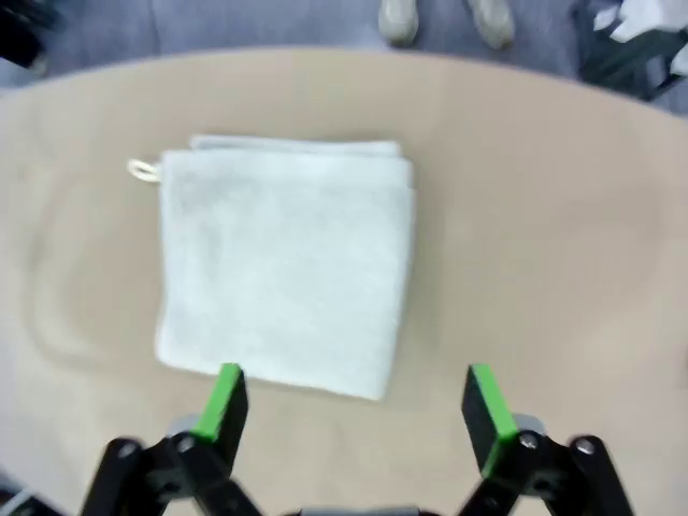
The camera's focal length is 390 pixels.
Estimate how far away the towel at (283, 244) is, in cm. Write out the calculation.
Actual size: about 18.3 cm
Endpoints: (278, 380), (287, 141)
Size in the image = sqrt((287 - 278)^2 + (380 - 141)^2) = 239 px
Depth = focal length * actual size / size in the image = 390 * 18.3 / 239 = 29.9 cm
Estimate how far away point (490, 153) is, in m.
0.256
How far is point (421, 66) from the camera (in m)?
0.253
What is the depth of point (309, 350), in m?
0.292
